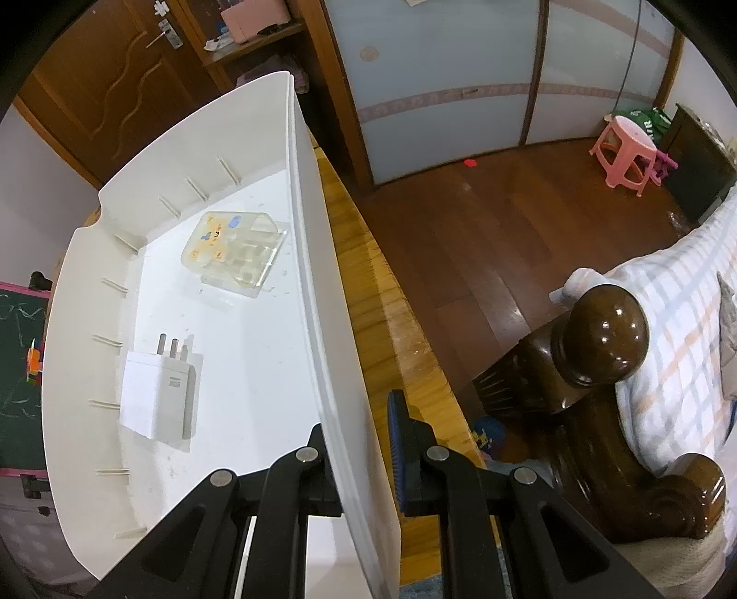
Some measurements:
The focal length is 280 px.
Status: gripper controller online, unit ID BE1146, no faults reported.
- Can you tell how far the white charger plug at column 159, row 396 is from the camera? Report lengths in inches.
= 5.4
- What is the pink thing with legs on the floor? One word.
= Stool
- depth from camera for the dark wooden bedpost at column 604, row 332
Report lengths in inches.
= 8.7
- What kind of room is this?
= It looks like a bedroom with a dark reddish-brown wooden floor.
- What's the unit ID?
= It's BE1146.
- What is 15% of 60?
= 15% of 60 is 9.
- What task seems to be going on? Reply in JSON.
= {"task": "gripping the side wall of a white bin"}
